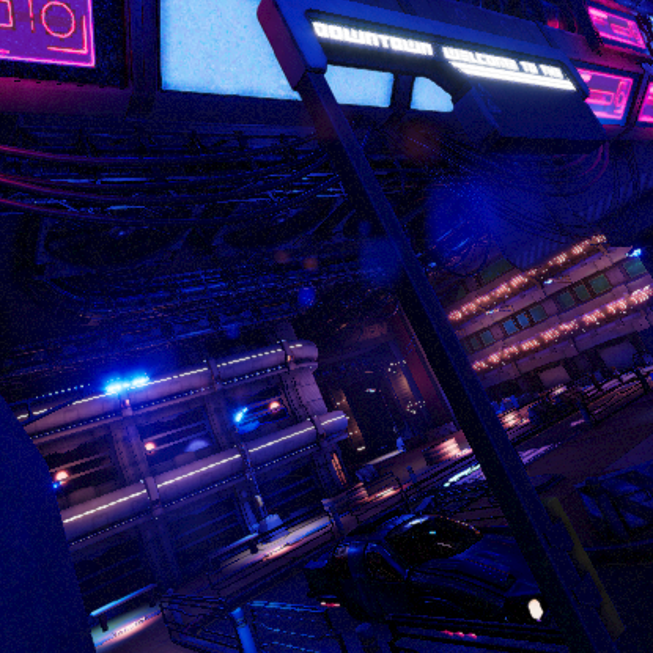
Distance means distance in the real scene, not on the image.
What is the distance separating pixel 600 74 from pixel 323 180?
7.56 metres

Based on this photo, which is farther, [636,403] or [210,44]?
[636,403]

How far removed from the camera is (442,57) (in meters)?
5.73

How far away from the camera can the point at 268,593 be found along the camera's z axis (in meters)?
15.4

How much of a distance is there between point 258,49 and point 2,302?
1621 centimetres

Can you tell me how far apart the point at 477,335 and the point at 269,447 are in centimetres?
2632

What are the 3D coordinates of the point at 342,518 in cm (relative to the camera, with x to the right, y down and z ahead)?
(56, 846, 2265)

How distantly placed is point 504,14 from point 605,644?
474 inches

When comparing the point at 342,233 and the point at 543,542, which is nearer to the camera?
the point at 543,542

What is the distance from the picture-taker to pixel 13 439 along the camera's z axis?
14.9 ft

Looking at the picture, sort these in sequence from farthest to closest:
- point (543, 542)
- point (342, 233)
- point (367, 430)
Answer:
point (367, 430) > point (342, 233) > point (543, 542)

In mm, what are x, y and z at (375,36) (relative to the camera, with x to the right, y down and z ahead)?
(464, -2919, 5117)

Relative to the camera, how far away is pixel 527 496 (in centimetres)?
358

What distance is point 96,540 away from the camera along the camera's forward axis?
795 inches

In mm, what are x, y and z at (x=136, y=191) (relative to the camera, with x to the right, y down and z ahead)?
(-2461, -1739, 6179)

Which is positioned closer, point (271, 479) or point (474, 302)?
point (271, 479)

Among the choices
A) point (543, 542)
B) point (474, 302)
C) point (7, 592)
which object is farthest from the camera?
point (474, 302)

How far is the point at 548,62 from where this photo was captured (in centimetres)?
735

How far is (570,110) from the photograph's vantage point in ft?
22.5

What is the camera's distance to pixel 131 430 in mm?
23025

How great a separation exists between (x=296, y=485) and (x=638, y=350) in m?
25.5

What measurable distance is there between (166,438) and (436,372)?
75.5 feet

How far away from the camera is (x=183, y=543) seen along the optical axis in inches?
905
